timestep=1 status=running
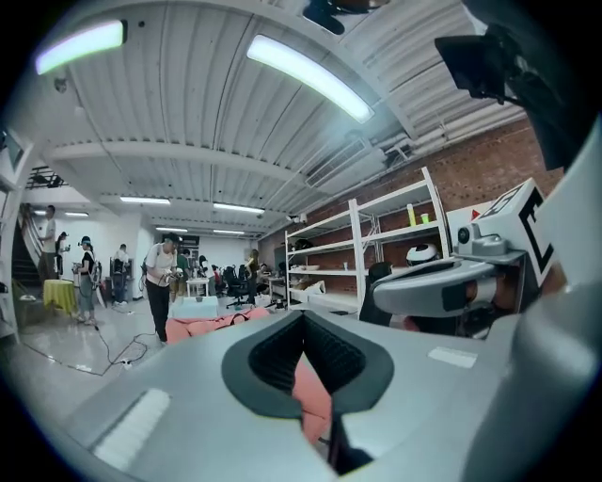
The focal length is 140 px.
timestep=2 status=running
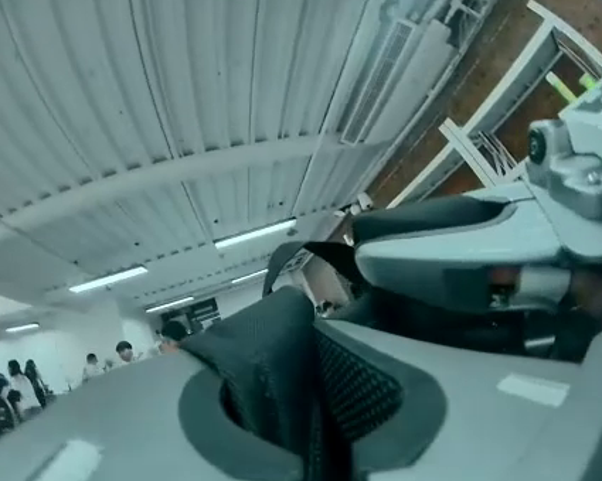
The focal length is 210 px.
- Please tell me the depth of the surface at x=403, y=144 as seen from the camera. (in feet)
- Roughly 7.7 ft.
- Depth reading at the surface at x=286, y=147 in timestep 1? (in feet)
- Looks like 6.6 ft.
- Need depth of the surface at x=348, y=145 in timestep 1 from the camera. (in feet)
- I'd estimate 5.8 ft.
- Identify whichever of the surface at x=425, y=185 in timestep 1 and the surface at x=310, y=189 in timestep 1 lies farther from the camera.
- The more distant is the surface at x=310, y=189 in timestep 1.
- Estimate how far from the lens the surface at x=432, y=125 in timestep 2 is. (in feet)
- That's 6.2 ft.
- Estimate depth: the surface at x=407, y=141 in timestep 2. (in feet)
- It's about 7.5 ft away.
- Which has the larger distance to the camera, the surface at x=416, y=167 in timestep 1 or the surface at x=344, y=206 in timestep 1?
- The surface at x=344, y=206 in timestep 1 is the farther one.
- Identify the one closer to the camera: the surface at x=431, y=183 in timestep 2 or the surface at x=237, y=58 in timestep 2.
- The surface at x=237, y=58 in timestep 2 is nearer.
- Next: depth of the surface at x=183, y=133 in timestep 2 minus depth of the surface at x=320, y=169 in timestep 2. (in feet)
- Roughly -4.5 ft.
